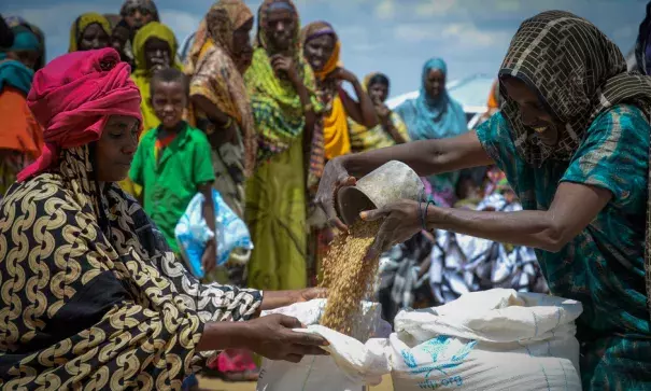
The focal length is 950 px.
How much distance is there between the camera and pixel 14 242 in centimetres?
328

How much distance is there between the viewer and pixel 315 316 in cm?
382

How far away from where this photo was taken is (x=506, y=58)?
11.5 ft

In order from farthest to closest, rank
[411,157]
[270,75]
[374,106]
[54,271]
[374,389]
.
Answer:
1. [374,106]
2. [270,75]
3. [374,389]
4. [411,157]
5. [54,271]

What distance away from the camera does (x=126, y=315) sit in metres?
3.29

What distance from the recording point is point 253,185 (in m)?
7.83

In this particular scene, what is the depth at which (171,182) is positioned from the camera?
6.59 metres

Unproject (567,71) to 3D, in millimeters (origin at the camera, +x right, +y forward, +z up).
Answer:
(869, 3422, 444)

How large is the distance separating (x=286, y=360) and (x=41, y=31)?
601 cm

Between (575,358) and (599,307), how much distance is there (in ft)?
0.68

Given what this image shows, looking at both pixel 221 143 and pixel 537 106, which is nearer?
pixel 537 106

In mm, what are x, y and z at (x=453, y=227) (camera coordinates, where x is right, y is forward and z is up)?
(461, 3434, -116)

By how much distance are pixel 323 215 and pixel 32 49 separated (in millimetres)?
2782

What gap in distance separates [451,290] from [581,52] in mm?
5536

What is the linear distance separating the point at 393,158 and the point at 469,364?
3.51 ft

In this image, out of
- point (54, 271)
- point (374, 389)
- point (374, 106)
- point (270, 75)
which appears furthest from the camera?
point (374, 106)

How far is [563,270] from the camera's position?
361cm

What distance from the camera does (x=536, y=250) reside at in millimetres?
3795

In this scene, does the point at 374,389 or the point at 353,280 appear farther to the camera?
the point at 374,389

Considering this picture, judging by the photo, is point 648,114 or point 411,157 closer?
point 648,114

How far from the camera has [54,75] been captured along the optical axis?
3.43 metres

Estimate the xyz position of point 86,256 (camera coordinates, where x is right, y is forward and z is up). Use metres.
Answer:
(-0.82, 3.29, -0.21)

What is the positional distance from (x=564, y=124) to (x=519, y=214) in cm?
40
